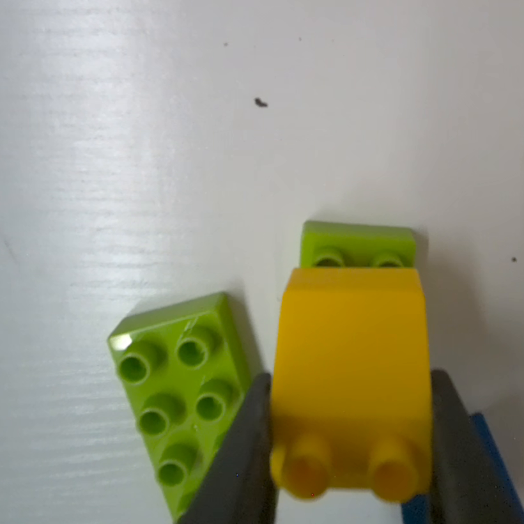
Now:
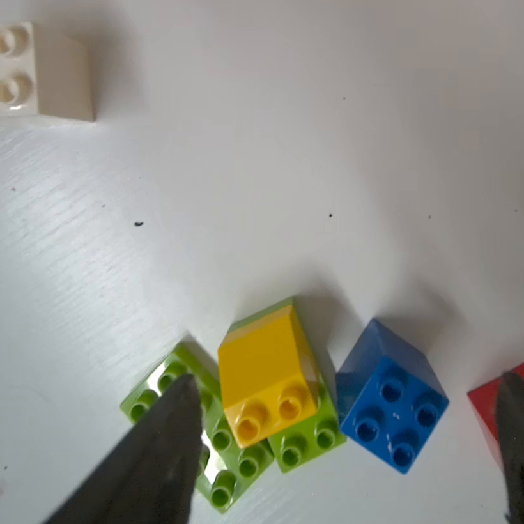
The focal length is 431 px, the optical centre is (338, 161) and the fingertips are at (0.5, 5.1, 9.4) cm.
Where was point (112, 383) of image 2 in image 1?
[111, 286]
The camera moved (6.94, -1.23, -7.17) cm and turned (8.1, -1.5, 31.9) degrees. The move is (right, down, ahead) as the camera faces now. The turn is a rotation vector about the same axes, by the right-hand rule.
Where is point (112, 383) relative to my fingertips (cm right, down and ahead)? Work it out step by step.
Same point in image 1: (111, 286)
Lens distortion: small
With the camera's turn undone = (111, 286) rotated by (-8.1, 1.5, -31.9) degrees = (232, 458)
Shift in x = 232 - 112 = 120 px
Pixels from centre = 232 - 338 = -106 px
Depth = (focal length * move right - pixels from centre * move ahead) / shift = (431 * 6.94 - (-106) * (-7.17)) / 120 = (2991.14 - 760.02) / 120 = 2231.12 / 120 = 18.6 cm
Right of the camera: about -9.8 cm
Down from the camera: about 9.0 cm
Offset = (right, down, depth) - fingertips = (-9.8, 9.0, 18.6) - (0.5, 5.1, 9.4) = (-10.3, 3.9, 9.2) cm
Would closing now pinch that exact spot? no
